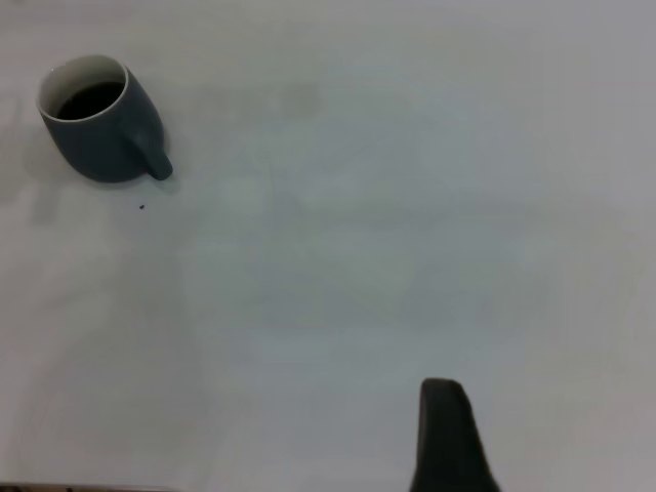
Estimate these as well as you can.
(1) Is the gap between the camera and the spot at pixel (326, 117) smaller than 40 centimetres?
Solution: No.
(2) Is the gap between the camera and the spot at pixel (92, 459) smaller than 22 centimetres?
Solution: No.
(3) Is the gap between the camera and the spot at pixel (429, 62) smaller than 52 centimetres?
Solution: No.
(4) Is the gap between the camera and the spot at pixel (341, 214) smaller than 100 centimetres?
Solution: Yes.
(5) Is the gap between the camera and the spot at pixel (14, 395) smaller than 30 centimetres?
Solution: No.
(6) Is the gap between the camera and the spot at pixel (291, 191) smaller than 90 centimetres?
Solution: Yes.
